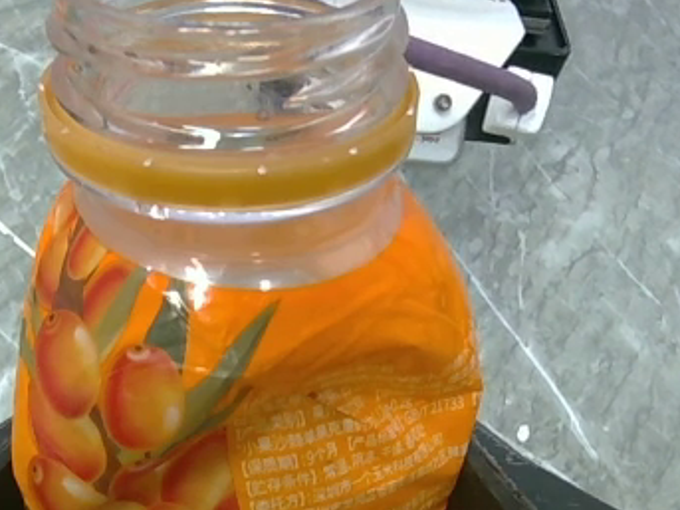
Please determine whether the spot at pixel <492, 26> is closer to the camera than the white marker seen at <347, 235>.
Not in the image

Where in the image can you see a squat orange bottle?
<240, 437>

